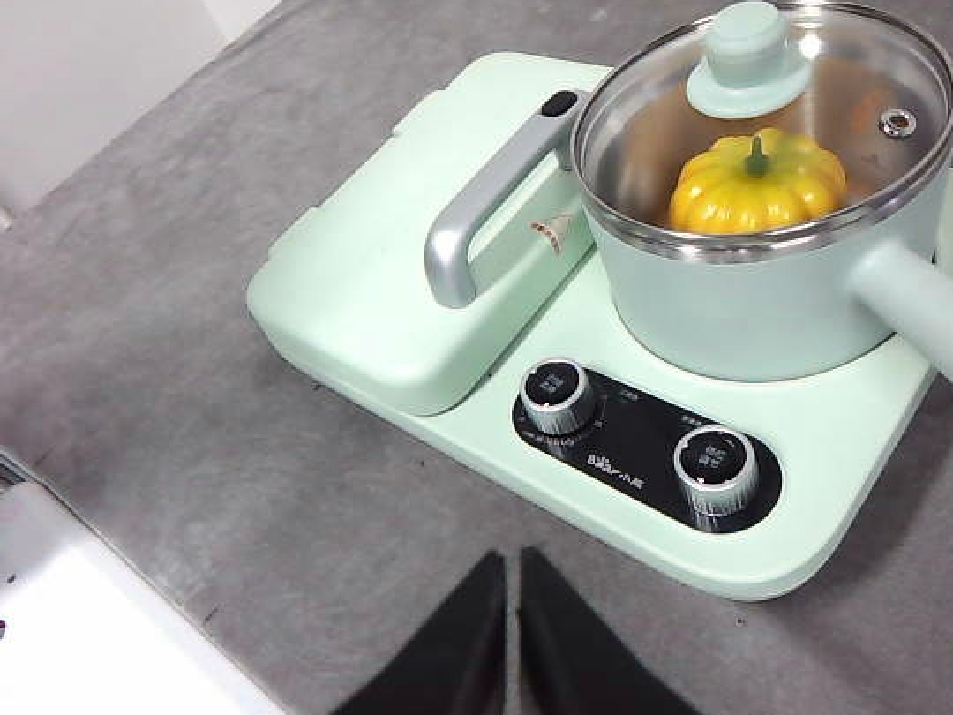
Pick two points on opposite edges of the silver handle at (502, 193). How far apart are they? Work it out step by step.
Physical span: about 13.2 cm
Opposite edges: (431, 290), (579, 91)
Apparent span = sqrt((579 - 431)^2 + (290 - 91)^2) = 248 px
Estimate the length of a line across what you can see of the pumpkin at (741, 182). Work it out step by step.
Physical span: about 7.5 cm
Opposite edges: (673, 195), (840, 165)
Apparent span = sqrt((840 - 673)^2 + (195 - 165)^2) = 170 px
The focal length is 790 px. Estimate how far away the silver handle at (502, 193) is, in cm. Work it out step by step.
Distance = focal length * physical span / apparent span = 790 * 13.2 / 248 = 42.0 cm
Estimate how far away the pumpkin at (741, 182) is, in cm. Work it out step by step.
Distance = focal length * physical span / apparent span = 790 * 7.5 / 170 = 34.9 cm
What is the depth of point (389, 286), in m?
0.433
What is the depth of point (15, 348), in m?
0.667
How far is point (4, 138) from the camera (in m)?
1.341
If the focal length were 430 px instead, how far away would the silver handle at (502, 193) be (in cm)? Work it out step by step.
Distance = focal length * physical span / apparent span = 430 * 13.2 / 248 = 22.9 cm
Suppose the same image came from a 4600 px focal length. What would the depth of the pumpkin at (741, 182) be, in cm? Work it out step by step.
Distance = focal length * physical span / apparent span = 4600 * 7.5 / 170 = 202.9 cm
